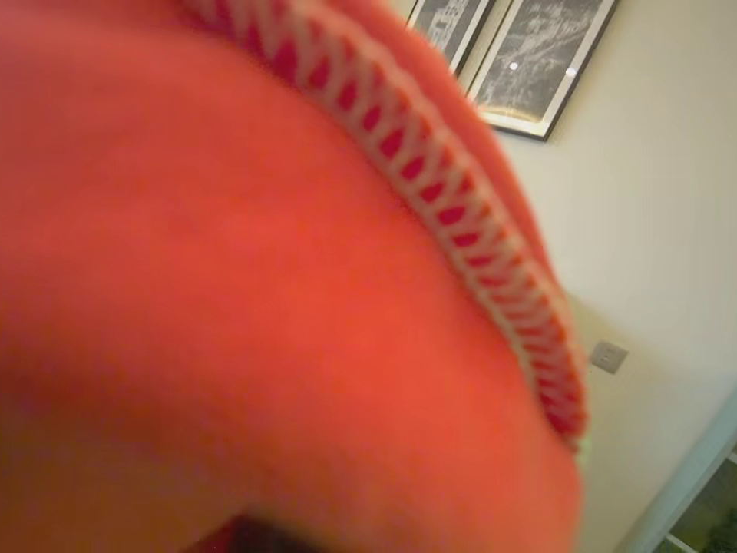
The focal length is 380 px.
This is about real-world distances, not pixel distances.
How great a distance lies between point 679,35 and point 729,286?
2.906 ft

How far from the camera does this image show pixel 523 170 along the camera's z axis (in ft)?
5.206

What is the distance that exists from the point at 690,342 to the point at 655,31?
111.2cm

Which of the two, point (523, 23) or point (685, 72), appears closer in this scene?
point (685, 72)

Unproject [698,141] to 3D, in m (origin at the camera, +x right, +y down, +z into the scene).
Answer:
(1.094, -0.447, 1.283)

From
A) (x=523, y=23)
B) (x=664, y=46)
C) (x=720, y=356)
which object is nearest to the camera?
(x=720, y=356)

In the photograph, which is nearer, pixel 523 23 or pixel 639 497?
pixel 639 497

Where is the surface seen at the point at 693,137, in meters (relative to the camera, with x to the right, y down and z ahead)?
(1.083, -0.462, 1.292)

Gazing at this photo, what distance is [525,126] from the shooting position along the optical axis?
161.5cm

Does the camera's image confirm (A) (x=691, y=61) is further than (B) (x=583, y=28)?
No

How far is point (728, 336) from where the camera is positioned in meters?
1.183

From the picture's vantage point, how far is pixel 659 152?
1.344 metres

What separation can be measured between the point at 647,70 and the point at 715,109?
11.20 inches

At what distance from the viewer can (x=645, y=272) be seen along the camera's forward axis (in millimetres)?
1327

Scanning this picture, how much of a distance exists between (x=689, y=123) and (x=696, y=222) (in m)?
0.341

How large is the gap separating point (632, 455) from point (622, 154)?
1033 mm

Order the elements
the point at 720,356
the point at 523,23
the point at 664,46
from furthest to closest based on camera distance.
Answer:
1. the point at 523,23
2. the point at 664,46
3. the point at 720,356

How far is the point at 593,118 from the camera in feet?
4.830

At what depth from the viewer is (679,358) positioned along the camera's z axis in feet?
4.084

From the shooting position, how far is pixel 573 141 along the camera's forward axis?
1.504 meters

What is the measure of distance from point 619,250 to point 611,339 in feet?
1.021

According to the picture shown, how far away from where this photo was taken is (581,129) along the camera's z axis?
1491 mm

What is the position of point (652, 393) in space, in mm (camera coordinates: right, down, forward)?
(917, 380, 1264)
